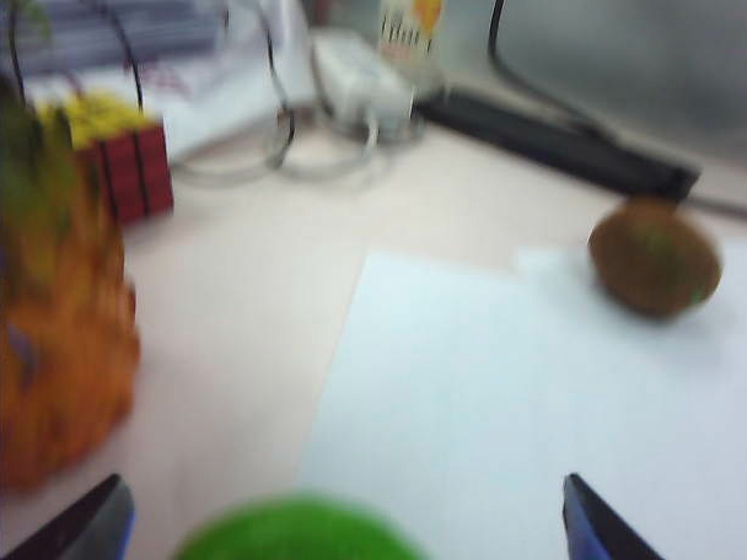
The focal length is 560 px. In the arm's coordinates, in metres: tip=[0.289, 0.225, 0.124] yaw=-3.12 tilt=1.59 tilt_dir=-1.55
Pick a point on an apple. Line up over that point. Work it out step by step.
Apple: at (299, 533)
Going straight down, the gripper lands: below the image
Gap right in the image ~ -0.010 m
Gap up in the image ~ 0.015 m
Image right, in the arm's axes = (cos(yaw), sin(yaw)) = (cos(-3.12), sin(-3.12)) = (-1.000, -0.022)
Image up, in the arm's axes = (-sin(yaw), cos(yaw)) = (0.022, -1.000)
Move = gap right * image right + gap up * image up = -0.010 * (-1.000, -0.022) + 0.015 * (0.022, -1.000) = (0.010, -0.015) m
New position = tip + move = (0.289, 0.225) + (0.010, -0.015) = (0.299, 0.210) m
Length of the move = sqrt(0.010**2 + (-0.015)**2) = 0.018 m
Lined up already (within 0.02 m)? 0.018 < 0.02, so yes
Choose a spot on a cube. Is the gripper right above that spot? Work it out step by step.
Cube: at (116, 155)
Going straight down, the gripper lands: below the image
Gap right in the image ~ -0.146 m
Gap up in the image ~ 0.227 m
Image right, in the arm's axes = (cos(yaw), sin(yaw)) = (cos(-3.12), sin(-3.12)) = (-1.000, -0.022)
Image up, in the arm's axes = (-sin(yaw), cos(yaw)) = (0.022, -1.000)
Move = gap right * image right + gap up * image up = -0.146 * (-1.000, -0.022) + 0.227 * (0.022, -1.000) = (0.151, -0.224) m
New position = tip + move = (0.289, 0.225) + (0.151, -0.224) = (0.440, 0.001) m
Length of the move = sqrt(0.151**2 + (-0.224)**2) = 0.270 m
Lined up (within 0.02 m)? 0.270 >= 0.02, so no
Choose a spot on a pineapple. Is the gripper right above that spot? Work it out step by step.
Pineapple: at (52, 340)
Going straight down, the gripper lands: below the image
Gap right in the image ~ -0.087 m
Gap up in the image ~ 0.059 m
Image right, in the arm's axes = (cos(yaw), sin(yaw)) = (cos(-3.12), sin(-3.12)) = (-1.000, -0.022)
Image up, in the arm's axes = (-sin(yaw), cos(yaw)) = (0.022, -1.000)
Move = gap right * image right + gap up * image up = -0.087 * (-1.000, -0.022) + 0.059 * (0.022, -1.000) = (0.088, -0.057) m
New position = tip + move = (0.289, 0.225) + (0.088, -0.057) = (0.377, 0.168) m
Length of the move = sqrt(0.088**2 + (-0.057)**2) = 0.105 m
Lined up (within 0.02 m)? 0.105 >= 0.02, so no
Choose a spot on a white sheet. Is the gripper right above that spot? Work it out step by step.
White sheet: at (538, 400)
Going straight down, the gripper lands: below the image
Gap right in the image ~ 0.081 m
Gap up in the image ~ 0.125 m
Image right, in the arm's axes = (cos(yaw), sin(yaw)) = (cos(-3.12), sin(-3.12)) = (-1.000, -0.022)
Image up, in the arm's axes = (-sin(yaw), cos(yaw)) = (0.022, -1.000)
Move = gap right * image right + gap up * image up = 0.081 * (-1.000, -0.022) + 0.125 * (0.022, -1.000) = (-0.078, -0.127) m
New position = tip + move = (0.289, 0.225) + (-0.078, -0.127) = (0.211, 0.098) m
Length of the move = sqrt((-0.078)**2 + (-0.127)**2) = 0.149 m
Lined up (within 0.02 m)? 0.149 >= 0.02, so no
